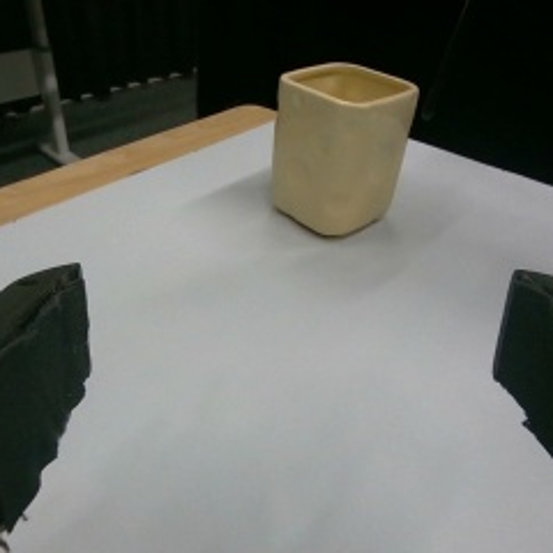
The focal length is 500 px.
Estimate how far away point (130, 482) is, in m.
0.233
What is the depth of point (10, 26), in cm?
182.9
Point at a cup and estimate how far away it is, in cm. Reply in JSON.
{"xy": [346, 104], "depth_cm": 33.3}
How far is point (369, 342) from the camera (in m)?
0.314
